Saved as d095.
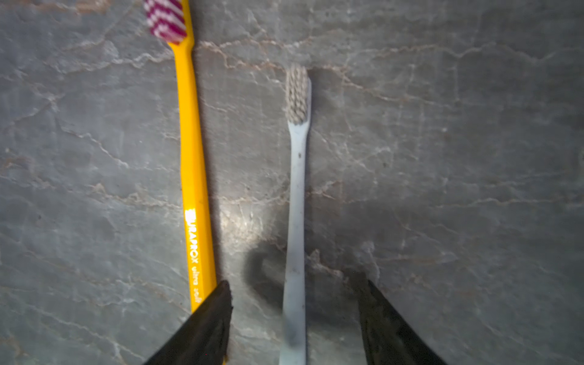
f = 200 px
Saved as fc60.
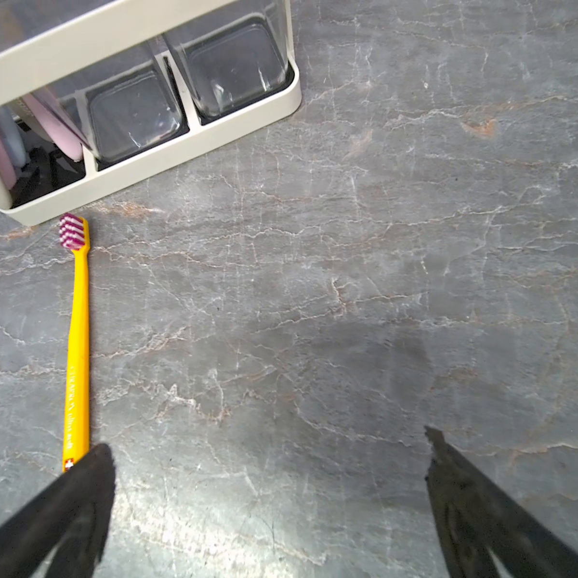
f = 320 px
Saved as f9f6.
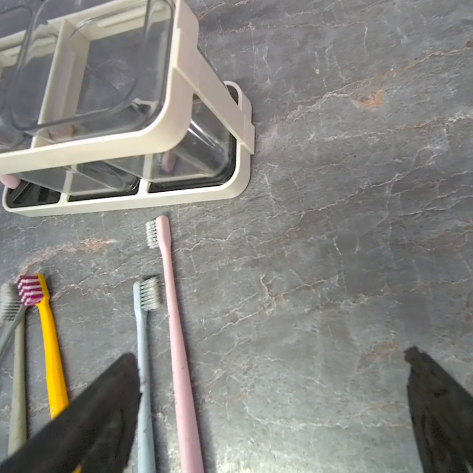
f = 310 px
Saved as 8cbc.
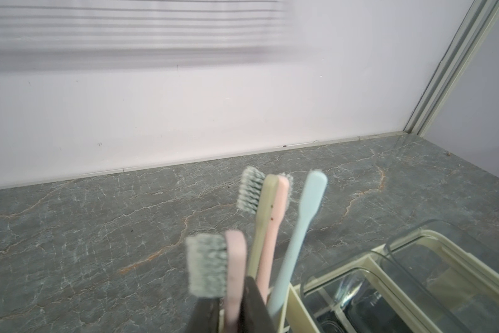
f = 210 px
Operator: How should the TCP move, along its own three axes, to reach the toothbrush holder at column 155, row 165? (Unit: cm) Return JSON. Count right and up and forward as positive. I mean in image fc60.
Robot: {"right_cm": -8.2, "up_cm": 5.4, "forward_cm": 17.6}
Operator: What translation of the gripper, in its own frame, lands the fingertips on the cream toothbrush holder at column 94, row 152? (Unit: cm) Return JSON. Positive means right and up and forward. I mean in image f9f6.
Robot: {"right_cm": -9.1, "up_cm": 3.7, "forward_cm": 8.6}
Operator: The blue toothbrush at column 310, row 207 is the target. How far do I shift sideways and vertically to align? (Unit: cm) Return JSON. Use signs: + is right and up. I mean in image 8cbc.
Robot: {"right_cm": 4.5, "up_cm": 2.2}
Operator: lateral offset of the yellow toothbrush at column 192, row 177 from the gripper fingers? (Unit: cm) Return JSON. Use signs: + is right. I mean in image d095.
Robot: {"right_cm": -4.9}
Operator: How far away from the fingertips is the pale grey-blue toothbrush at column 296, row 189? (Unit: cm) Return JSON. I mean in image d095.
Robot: {"value_cm": 4.5}
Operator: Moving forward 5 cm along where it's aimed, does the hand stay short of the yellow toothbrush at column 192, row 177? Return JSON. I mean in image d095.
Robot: {"value": false}
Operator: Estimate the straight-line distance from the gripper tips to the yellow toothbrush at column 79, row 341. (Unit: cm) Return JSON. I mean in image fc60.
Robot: {"value_cm": 16.0}
